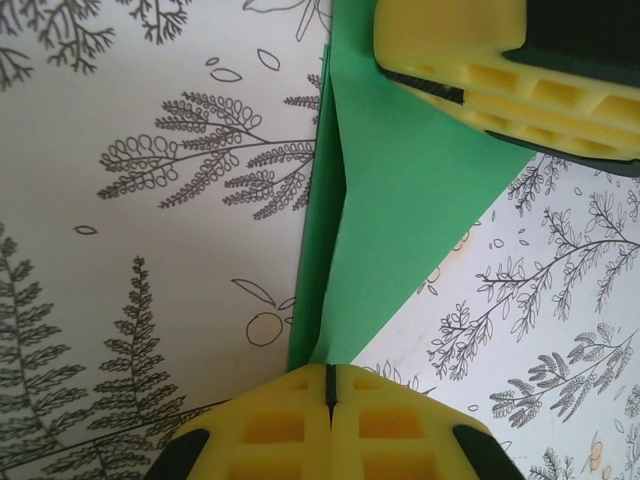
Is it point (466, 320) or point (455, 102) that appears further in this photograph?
point (466, 320)

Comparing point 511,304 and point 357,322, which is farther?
point 511,304

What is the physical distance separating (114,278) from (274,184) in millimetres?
37

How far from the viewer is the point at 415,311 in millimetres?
111

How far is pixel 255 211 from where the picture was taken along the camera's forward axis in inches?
3.30

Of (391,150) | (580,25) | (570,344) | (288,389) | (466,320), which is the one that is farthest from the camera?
(570,344)

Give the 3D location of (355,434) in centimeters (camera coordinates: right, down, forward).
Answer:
(0.5, 3.0, 6.1)

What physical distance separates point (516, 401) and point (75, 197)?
6.00 inches

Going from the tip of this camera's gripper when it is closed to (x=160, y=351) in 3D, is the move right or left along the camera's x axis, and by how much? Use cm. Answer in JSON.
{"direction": "left", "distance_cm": 3.4}

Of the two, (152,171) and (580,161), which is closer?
(152,171)

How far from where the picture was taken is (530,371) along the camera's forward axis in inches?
5.71

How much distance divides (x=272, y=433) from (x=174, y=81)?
68 mm

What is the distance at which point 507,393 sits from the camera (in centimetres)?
13.9

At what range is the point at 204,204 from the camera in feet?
0.256

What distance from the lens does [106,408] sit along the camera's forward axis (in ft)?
0.239

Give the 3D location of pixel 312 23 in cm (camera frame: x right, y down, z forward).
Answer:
(-0.2, -4.8, 8.6)

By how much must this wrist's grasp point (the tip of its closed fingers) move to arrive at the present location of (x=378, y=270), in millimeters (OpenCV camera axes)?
(13, -27, 8)

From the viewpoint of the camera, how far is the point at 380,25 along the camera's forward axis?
3.37 inches

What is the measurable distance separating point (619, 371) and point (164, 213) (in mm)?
215

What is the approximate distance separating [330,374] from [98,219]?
55 mm

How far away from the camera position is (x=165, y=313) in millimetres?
77

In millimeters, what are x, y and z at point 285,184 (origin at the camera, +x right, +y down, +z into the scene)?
(-8, -12, 87)

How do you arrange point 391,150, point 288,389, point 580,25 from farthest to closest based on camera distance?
point 391,150, point 288,389, point 580,25

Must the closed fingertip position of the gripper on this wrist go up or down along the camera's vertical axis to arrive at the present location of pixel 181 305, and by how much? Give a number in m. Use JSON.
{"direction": "up", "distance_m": 0.021}

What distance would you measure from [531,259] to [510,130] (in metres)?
0.059

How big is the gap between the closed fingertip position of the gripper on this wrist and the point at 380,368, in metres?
0.019

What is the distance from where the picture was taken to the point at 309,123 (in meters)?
0.088
